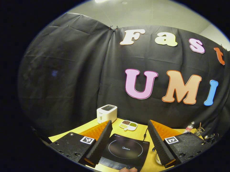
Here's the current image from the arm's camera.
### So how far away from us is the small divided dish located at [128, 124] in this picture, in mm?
625 mm

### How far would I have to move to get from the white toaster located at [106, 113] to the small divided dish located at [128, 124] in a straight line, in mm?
257 mm

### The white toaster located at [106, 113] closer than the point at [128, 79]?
Yes

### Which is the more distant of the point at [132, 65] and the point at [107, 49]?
The point at [107, 49]

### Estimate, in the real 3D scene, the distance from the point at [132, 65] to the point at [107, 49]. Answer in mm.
467 mm

